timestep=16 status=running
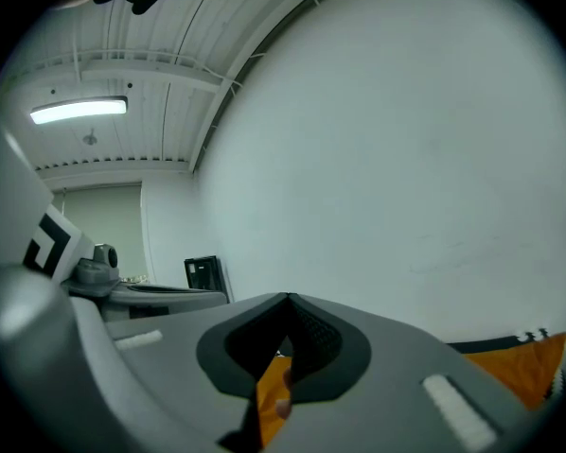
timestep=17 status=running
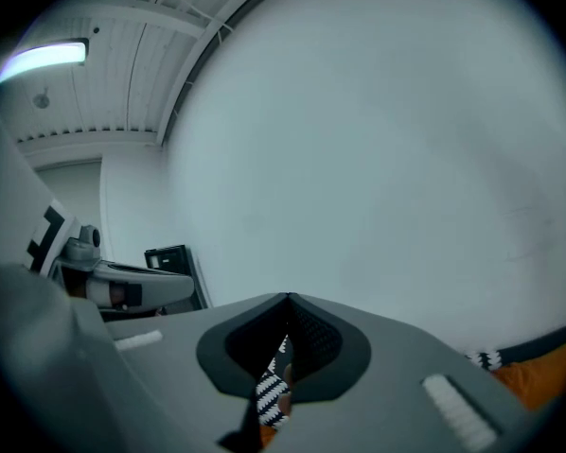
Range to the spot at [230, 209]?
around 67.0 centimetres
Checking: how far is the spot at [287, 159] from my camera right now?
around 41.4 centimetres
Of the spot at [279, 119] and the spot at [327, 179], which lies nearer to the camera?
the spot at [327, 179]
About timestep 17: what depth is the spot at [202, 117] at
around 79.6 centimetres
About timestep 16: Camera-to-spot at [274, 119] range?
around 74.4 centimetres
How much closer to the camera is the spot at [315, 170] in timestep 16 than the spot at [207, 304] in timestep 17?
74.4 centimetres
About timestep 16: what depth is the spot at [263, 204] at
around 90.0 centimetres
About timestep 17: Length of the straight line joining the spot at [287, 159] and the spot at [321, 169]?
around 12.2 centimetres
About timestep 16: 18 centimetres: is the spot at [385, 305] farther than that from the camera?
yes
